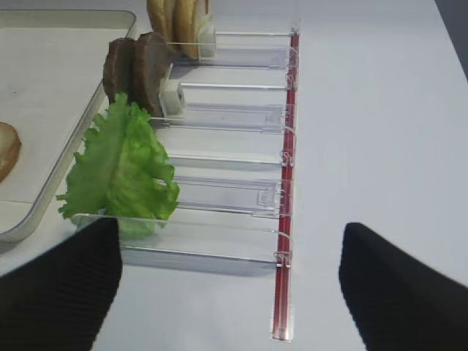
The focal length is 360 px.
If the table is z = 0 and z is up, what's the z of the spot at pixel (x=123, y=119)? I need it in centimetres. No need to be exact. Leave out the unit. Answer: 10
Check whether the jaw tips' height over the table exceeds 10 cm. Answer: Yes.
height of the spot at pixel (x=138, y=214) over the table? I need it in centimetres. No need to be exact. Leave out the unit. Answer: 3
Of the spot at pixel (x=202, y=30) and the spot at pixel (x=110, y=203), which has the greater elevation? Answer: spot at pixel (x=202, y=30)
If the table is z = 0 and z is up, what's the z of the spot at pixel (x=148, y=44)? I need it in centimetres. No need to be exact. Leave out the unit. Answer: 10
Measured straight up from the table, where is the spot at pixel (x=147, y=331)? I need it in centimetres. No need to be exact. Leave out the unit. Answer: 0
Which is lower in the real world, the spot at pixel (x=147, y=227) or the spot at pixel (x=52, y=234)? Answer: spot at pixel (x=52, y=234)
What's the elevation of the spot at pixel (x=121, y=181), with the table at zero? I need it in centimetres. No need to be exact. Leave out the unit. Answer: 5
